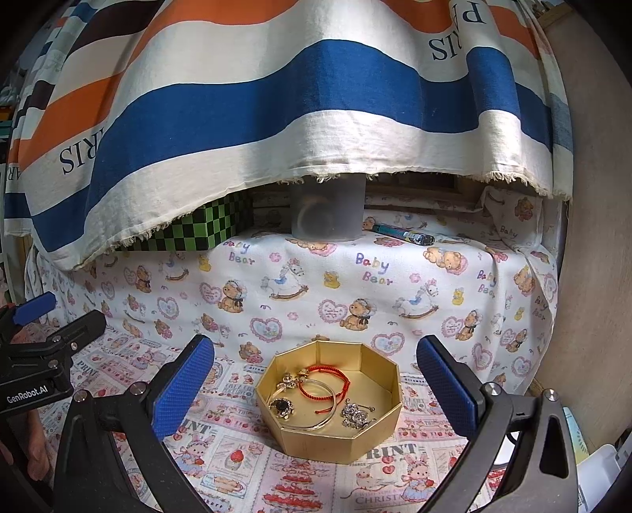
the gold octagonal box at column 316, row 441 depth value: 0.135 m.
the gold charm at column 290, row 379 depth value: 0.232 m.
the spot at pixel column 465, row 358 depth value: 0.242 m.
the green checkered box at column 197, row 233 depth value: 0.208 m.
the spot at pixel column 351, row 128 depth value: 0.148 m.
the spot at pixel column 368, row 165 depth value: 0.164 m.
